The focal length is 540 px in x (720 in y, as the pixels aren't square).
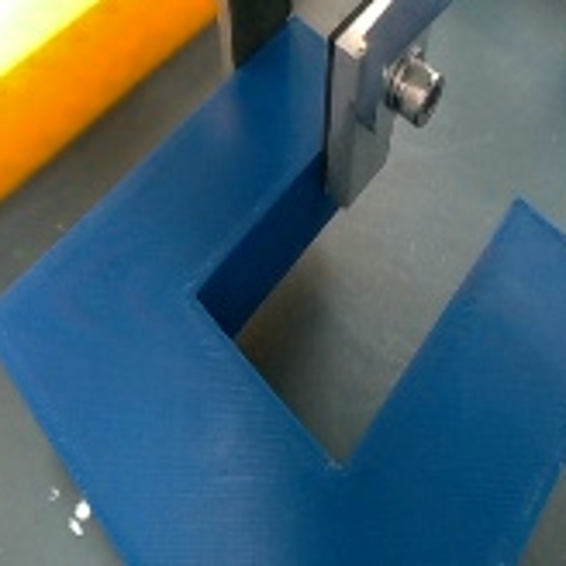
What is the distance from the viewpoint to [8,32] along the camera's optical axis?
16.6 cm

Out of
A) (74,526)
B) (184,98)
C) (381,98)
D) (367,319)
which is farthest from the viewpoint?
(184,98)

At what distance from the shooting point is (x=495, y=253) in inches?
5.02

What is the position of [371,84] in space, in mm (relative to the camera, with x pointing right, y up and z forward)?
(20, 34, 120)

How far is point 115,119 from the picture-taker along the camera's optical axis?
20.3 cm

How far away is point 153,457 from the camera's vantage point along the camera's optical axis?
109 mm

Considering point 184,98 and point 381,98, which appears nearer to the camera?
point 381,98

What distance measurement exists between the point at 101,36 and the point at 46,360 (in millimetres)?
103

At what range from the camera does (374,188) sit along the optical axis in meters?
0.198

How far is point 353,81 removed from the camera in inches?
4.63

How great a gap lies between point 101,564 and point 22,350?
0.054 metres

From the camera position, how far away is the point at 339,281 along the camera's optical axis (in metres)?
0.183

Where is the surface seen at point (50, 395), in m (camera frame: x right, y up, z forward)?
(-0.050, -0.018, 0.115)

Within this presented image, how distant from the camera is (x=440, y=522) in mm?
104

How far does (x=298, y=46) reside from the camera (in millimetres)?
160

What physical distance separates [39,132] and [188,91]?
5.7 centimetres

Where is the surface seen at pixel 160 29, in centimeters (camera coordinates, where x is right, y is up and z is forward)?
(-4.8, 7.4, 20.4)

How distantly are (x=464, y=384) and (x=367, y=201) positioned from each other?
89 millimetres

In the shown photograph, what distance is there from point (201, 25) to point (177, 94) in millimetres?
30

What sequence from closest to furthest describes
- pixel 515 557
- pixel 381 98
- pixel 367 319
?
pixel 515 557 < pixel 381 98 < pixel 367 319

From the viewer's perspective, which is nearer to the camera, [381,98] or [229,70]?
[381,98]

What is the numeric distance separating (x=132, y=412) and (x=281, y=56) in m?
0.089
